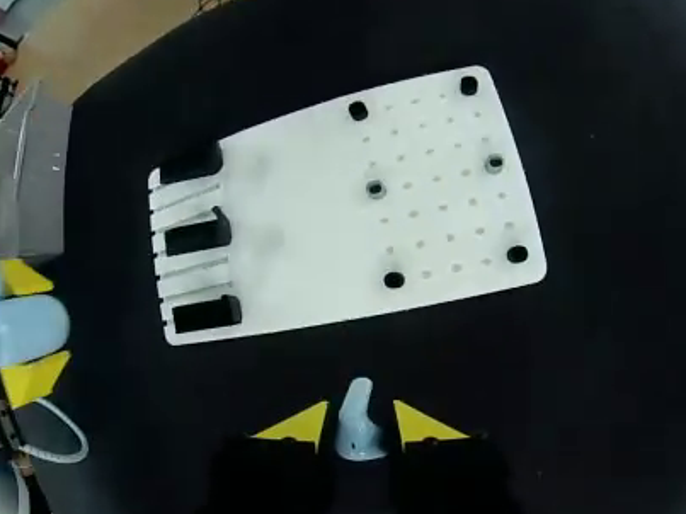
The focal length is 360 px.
From the camera's point of view, is the spot at pixel (109, 409) or the spot at pixel (293, 252) farther away?
Answer: the spot at pixel (109, 409)
Taking the spot at pixel (554, 371) as the closer one, how much farther is the spot at pixel (208, 411) (inches)?
Answer: 2.7 in
Along the viewing direction, how far away is the spot at pixel (520, 397) (inches)?
Answer: 8.2 in
